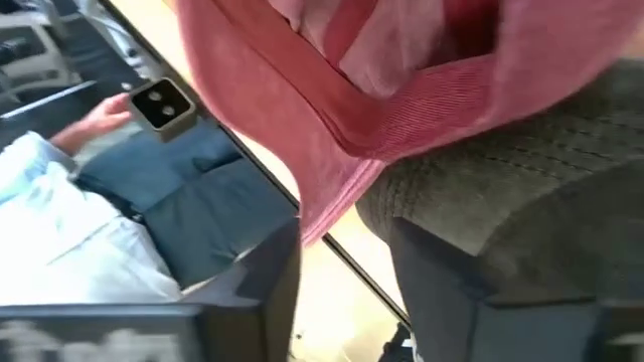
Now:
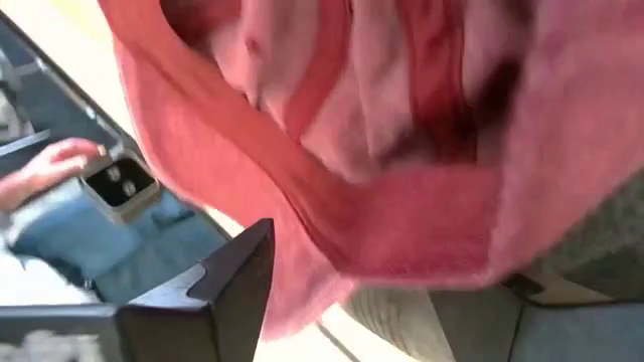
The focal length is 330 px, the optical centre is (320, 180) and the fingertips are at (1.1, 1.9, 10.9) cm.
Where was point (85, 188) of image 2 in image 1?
[132, 112]
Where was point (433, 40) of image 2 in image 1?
out of view
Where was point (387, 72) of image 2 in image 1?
out of view
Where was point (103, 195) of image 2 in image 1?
[146, 116]
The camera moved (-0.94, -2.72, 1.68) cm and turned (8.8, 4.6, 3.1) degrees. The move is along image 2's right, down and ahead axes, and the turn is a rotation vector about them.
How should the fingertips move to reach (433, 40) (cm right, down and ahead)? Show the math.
In image 1: out of view, so can't triangulate
Estimated depth ~ 9.1 cm
Right of the camera = (x - centre x) * depth / focal length = (433 - 320) * 9.1 / 330 = 3.1 cm
Down from the camera = (y - centre y) * depth / focal length = (40 - 180) * 9.1 / 330 = -3.9 cm
Offset = (right, down, depth) - fingertips = (3.1, -3.9, 9.1) - (1.1, 1.9, 10.9) = (2.0, -5.8, -1.8) cm
If I closed now, would that point be between the fingertips? no
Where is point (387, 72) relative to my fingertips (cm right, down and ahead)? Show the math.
In image 1: out of view, so can't triangulate
Estimated depth ~ 9.9 cm
Right of the camera = (x - centre x) * depth / focal length = (387 - 320) * 9.9 / 330 = 2.0 cm
Down from the camera = (y - centre y) * depth / focal length = (72 - 180) * 9.9 / 330 = -3.2 cm
Offset = (right, down, depth) - fingertips = (2.0, -3.2, 9.9) - (1.1, 1.9, 10.9) = (0.9, -5.1, -1.0) cm
If I closed now, would that point be between the fingertips? no
